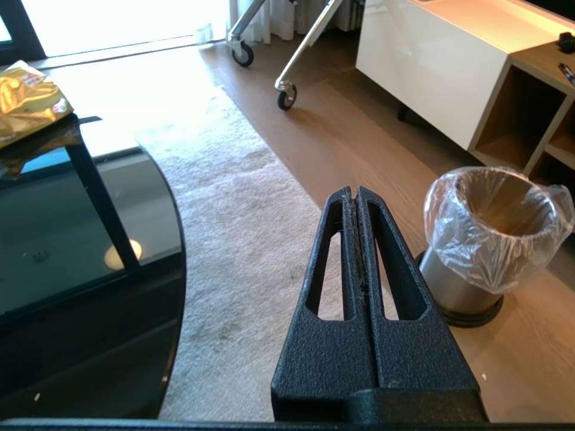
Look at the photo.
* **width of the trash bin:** 8.9 inches.
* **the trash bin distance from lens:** 26.5 inches.
